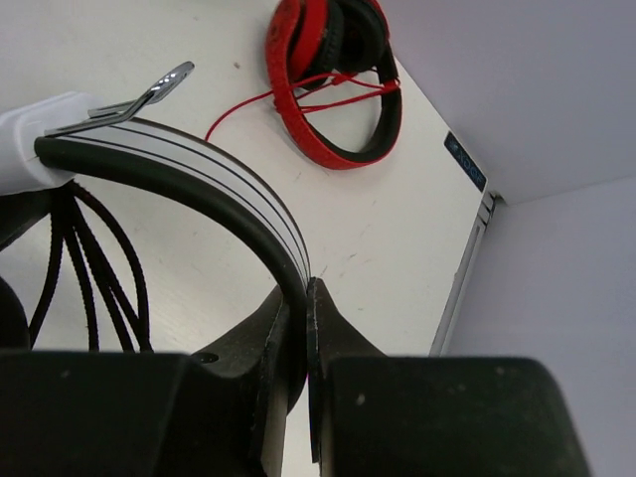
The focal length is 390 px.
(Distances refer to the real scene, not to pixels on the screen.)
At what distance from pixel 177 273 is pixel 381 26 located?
1.056 feet

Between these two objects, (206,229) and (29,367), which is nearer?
(29,367)

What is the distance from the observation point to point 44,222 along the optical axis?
0.912ft

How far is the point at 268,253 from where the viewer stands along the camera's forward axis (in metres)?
0.11

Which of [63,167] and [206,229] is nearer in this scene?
[63,167]

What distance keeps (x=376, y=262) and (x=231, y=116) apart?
0.746ft

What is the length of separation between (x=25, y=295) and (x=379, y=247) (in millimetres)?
342

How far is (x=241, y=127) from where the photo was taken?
0.38m

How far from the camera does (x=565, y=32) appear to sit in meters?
0.43

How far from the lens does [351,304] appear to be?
429mm

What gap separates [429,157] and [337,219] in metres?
0.20

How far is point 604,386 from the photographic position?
1.294 ft

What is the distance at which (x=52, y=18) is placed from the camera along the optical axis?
30.1 centimetres

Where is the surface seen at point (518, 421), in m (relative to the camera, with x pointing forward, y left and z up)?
(0.031, -0.016, -0.014)

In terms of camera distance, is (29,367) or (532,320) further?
(532,320)

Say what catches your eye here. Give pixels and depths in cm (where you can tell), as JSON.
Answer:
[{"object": "bare metal slider", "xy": [152, 91]}, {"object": "headband", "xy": [199, 174], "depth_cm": 9.8}]

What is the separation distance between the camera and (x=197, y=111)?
1.180 feet

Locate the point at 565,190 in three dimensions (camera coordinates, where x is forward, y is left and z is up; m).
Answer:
(0.590, -0.379, 0.083)
